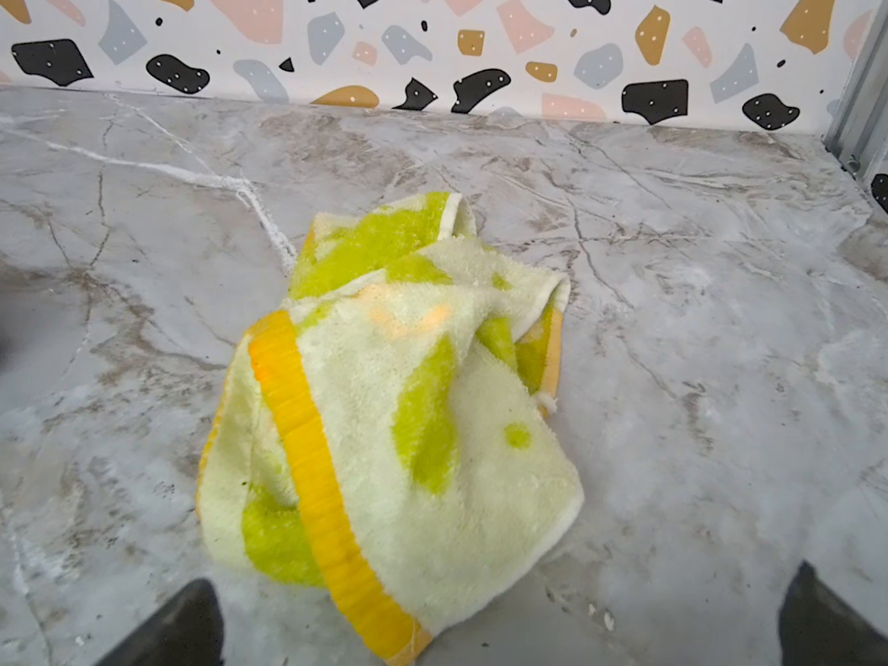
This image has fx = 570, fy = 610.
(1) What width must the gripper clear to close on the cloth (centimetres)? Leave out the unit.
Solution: 11.7
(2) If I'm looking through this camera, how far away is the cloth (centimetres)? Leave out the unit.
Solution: 16.3
